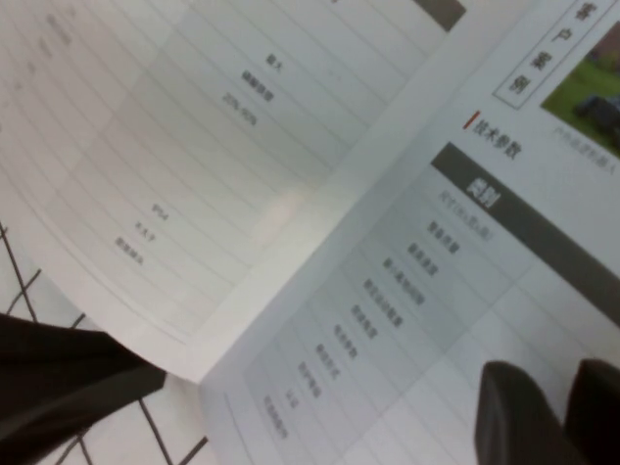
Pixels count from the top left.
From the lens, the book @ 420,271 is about 18.2 cm away.
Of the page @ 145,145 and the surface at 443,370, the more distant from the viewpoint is the page @ 145,145.
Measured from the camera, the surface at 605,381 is 10.4 cm away.
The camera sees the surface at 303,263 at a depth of 20.9 cm.
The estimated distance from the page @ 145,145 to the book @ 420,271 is 11.0 cm.
